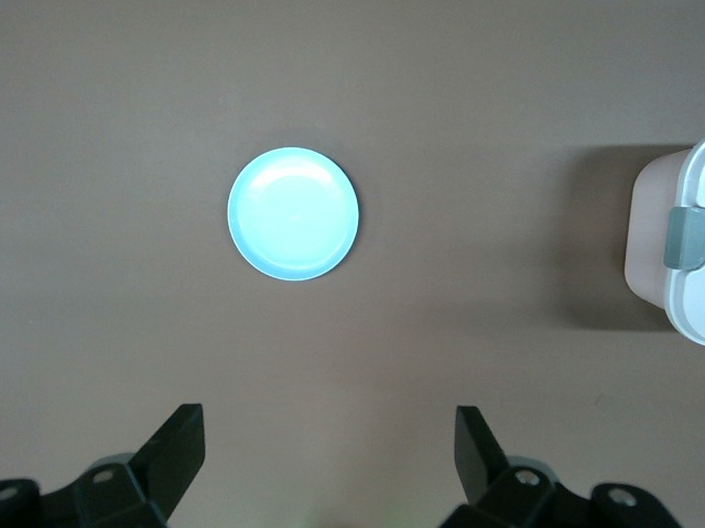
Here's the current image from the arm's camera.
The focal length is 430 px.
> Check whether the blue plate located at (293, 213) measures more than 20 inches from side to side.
no
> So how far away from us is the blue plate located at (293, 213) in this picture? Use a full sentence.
Seen from the camera, the blue plate located at (293, 213) lies at a depth of 60.7 centimetres.
